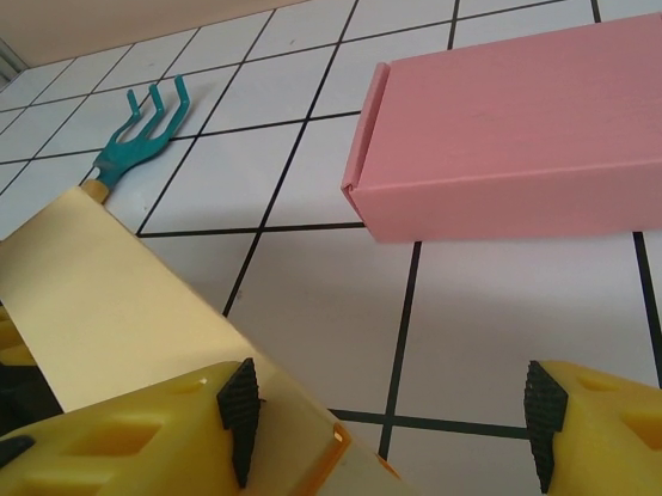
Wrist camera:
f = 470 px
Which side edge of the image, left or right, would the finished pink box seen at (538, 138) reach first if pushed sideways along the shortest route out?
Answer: right
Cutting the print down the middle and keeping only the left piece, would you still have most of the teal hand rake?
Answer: yes
